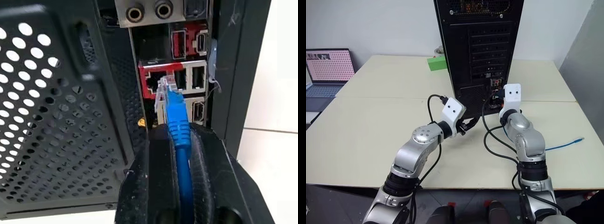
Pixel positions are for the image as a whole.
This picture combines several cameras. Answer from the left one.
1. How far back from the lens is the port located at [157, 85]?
12.6cm
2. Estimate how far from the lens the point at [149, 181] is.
6.2cm
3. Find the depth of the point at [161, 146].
7.3cm
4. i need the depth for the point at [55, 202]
19.1cm
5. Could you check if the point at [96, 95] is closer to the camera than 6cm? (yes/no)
No
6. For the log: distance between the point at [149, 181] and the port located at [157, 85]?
7.0cm
